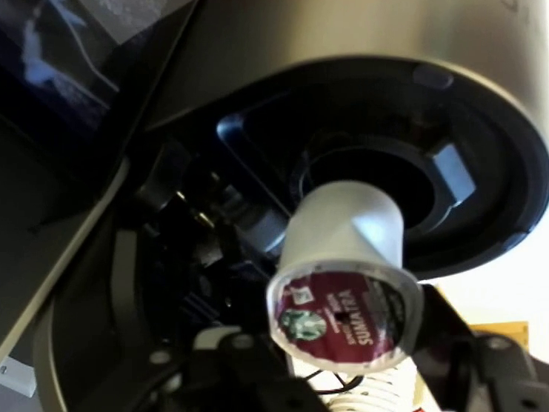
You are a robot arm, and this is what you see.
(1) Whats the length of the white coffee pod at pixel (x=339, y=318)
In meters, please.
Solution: 0.060 meters
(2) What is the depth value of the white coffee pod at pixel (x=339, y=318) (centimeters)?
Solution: 16.2 centimeters
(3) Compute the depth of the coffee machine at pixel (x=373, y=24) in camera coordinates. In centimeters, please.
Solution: 15.5 centimeters
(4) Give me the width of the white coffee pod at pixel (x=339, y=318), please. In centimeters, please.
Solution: 4.3 centimeters
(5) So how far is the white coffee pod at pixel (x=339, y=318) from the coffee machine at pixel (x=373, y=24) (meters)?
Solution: 0.085 meters
